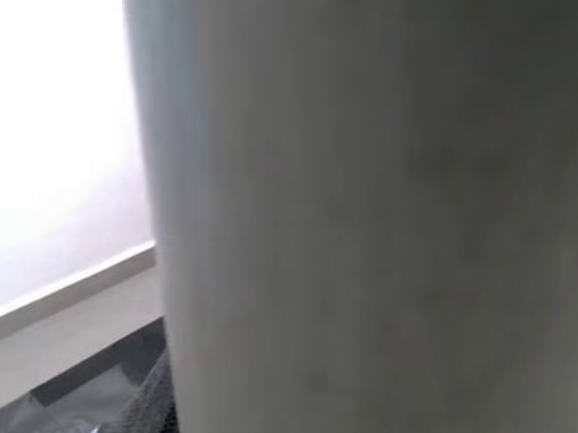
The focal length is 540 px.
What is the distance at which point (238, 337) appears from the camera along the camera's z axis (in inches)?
2.10

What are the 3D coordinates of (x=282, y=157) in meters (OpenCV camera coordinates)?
(-0.001, -0.005, 0.046)

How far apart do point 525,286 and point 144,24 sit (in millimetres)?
39

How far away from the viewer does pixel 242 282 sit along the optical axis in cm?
5.1

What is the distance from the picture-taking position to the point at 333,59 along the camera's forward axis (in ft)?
0.139

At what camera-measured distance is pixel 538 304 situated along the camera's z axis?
46 millimetres

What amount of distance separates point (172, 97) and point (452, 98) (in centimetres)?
2.4

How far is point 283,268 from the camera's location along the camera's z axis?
0.049 metres

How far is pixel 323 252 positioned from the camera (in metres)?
0.047

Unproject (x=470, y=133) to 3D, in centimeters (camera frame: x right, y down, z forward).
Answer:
(1.4, -0.6, 4.2)

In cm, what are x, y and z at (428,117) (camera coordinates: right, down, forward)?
(1.1, -0.8, 4.2)

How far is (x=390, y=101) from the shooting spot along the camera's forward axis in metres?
0.042

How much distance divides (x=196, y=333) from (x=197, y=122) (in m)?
0.022

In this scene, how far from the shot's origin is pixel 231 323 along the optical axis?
5.3 cm

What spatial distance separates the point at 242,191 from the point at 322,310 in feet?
0.043

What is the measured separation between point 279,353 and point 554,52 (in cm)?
3.4

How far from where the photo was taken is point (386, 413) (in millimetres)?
51
